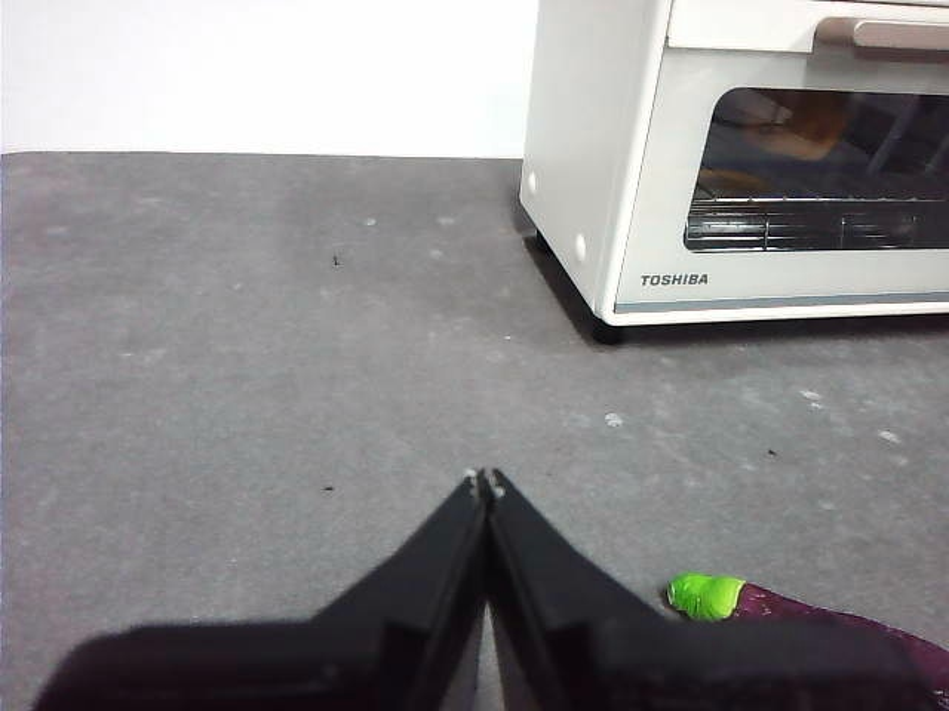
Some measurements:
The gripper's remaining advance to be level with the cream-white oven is 267 millimetres.
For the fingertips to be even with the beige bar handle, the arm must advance 236 millimetres.
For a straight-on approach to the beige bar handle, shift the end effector 161 millimetres to the right and 103 millimetres up.
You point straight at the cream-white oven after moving 118 millimetres to the right and 22 millimetres up.
